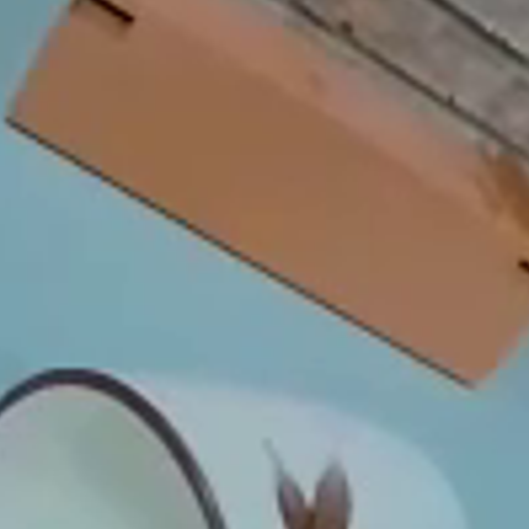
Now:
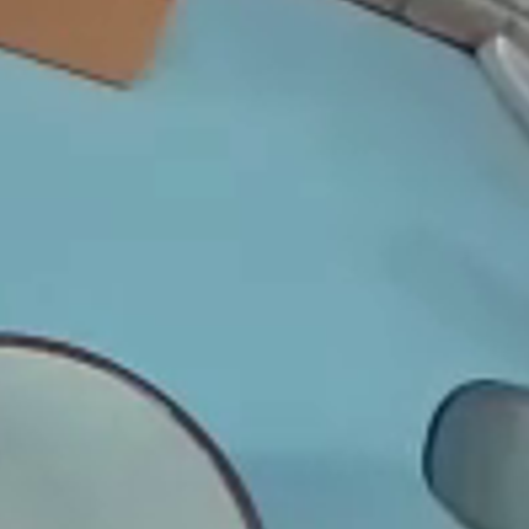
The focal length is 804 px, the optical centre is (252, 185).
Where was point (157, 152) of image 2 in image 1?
[508, 464]
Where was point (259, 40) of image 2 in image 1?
out of view
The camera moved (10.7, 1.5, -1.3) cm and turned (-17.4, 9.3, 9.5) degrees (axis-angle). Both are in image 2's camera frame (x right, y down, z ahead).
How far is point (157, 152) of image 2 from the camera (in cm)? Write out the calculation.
In image 1: (508, 464)
Lens distortion: too large to triangulate
Estimated depth: about 37.0 cm
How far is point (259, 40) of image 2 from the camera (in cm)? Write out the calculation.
In image 1: out of view, so can't triangulate
Estimated depth: about 52.3 cm
